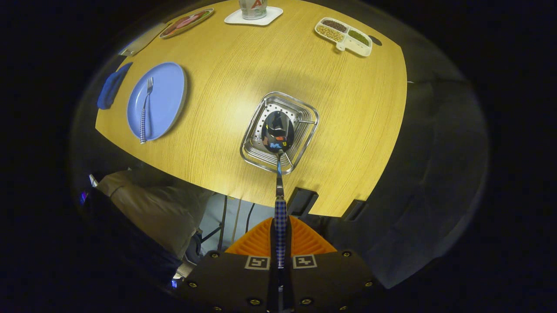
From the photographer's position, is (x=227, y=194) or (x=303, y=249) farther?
(x=227, y=194)

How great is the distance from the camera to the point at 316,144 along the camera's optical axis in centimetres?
28.4

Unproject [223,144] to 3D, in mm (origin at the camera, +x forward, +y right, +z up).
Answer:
(267, -117, 42)

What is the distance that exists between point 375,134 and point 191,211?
0.621 metres

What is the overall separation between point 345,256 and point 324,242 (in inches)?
1.08

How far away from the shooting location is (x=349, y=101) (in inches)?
10.26

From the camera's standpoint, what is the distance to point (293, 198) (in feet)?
0.993

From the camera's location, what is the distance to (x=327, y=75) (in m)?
0.239

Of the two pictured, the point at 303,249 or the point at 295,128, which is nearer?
the point at 303,249

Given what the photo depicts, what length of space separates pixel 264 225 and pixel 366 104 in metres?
0.338

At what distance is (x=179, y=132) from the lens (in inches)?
9.63

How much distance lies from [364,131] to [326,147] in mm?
108

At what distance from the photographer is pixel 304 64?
0.750ft

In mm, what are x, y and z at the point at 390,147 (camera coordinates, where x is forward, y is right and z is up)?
(305, 294, 46)

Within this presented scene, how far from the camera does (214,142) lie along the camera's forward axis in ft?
0.866

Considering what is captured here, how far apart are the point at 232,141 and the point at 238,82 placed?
0.137 m

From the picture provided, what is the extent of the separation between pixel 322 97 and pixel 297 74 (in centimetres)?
7.4

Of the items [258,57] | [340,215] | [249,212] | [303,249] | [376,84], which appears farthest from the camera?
[249,212]

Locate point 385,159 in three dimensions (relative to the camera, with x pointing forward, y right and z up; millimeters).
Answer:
(315, 282, 8)

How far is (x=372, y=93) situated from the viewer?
0.839ft

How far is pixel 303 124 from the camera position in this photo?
0.260 meters

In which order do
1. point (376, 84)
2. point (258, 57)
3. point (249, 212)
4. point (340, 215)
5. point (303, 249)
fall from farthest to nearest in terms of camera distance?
1. point (249, 212)
2. point (340, 215)
3. point (376, 84)
4. point (258, 57)
5. point (303, 249)
